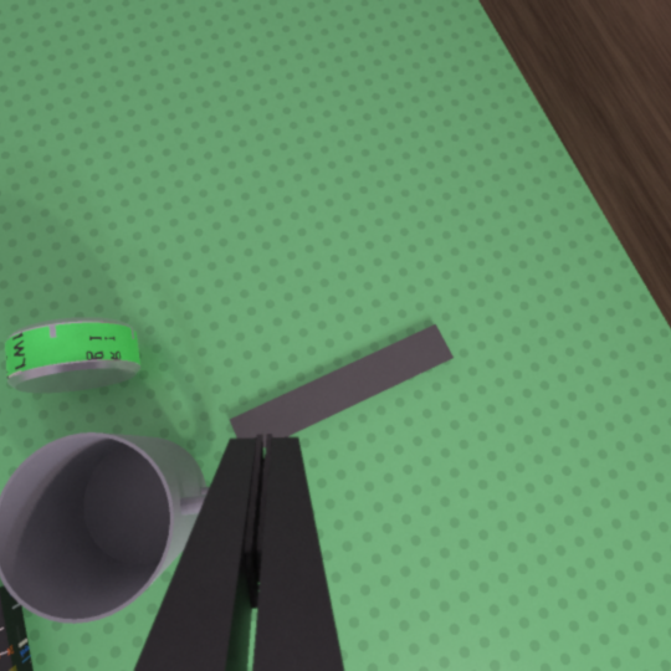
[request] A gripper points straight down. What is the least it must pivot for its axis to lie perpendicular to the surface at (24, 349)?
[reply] 22 degrees
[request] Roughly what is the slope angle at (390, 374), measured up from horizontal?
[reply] 0 degrees
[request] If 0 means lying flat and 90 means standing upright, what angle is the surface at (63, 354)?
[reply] 13 degrees
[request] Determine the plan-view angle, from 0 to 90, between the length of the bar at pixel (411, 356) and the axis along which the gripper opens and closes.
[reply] 24 degrees
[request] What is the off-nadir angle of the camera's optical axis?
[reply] 14 degrees
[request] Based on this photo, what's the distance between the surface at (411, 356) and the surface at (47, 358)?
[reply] 26 centimetres
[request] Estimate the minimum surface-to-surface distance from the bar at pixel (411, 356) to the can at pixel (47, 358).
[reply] 8 centimetres
